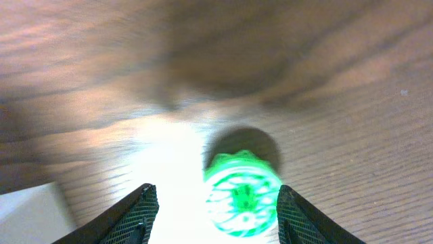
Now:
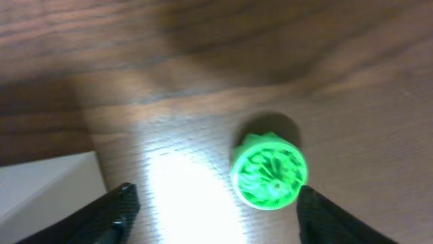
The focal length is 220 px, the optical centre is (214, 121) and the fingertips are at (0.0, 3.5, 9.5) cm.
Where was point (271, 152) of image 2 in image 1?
[242, 177]
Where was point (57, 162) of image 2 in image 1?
[13, 195]
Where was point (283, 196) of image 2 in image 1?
[256, 226]
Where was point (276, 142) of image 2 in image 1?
[246, 166]
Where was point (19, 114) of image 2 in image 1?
out of view
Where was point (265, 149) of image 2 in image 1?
[236, 173]
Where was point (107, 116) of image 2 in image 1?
[61, 144]
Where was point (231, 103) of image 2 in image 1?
[196, 120]
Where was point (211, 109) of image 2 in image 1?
[174, 128]
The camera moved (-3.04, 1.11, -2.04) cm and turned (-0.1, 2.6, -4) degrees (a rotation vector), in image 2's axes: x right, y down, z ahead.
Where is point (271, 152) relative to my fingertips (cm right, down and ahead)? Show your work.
Match in image 1: (242, 177)
Lens distortion: small
Corrected for the turn = (242, 177) rotated by (0.1, -2.6, 4) degrees = (228, 178)
Disparity in x = 228 - 271 = -43 px
Pixels from centre = 228 - 214 = 14 px
Depth = (focal length * move right - pixels from centre * move ahead) / disparity = (220 * (-3.04) - 14 * (-2.04)) / (-43) = (-668.8 - (-28.56)) / (-43) = -640.24 / (-43) = 14.9 cm
Right of the camera = (x - centre x) * depth / focal length = (271 - 214) * 14.9 / 220 = 3.9 cm
Down from the camera = (y - centre y) * depth / focal length = (152 - 121) * 14.9 / 220 = 2.1 cm
From the fingertips = (right, down, depth) - fingertips = (3.9, 2.1, 14.9) - (0.0, 3.5, 9.5) = (3.9, -1.4, 5.4) cm
Would closing now pinch that exact spot? no
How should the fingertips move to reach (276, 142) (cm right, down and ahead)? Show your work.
Match in image 1: (246, 166)
Lens distortion: small
Corrected for the turn = (246, 166) rotated by (0.1, -2.6, 4) degrees = (233, 167)
Disparity in x = 233 - 276 = -43 px
Pixels from centre = 233 - 214 = 19 px
Depth = (focal length * move right - pixels from centre * move ahead) / disparity = (220 * (-3.04) - 19 * (-2.04)) / (-43) = (-668.8 - (-38.76)) / (-43) = -630.04 / (-43) = 14.7 cm
Right of the camera = (x - centre x) * depth / focal length = (276 - 214) * 14.7 / 220 = 4.1 cm
Down from the camera = (y - centre y) * depth / focal length = (142 - 121) * 14.7 / 220 = 1.4 cm
From the fingertips = (right, down, depth) - fingertips = (4.1, 1.4, 14.7) - (0.0, 3.5, 9.5) = (4.1, -2.1, 5.2) cm
Would closing now pinch that exact spot? no
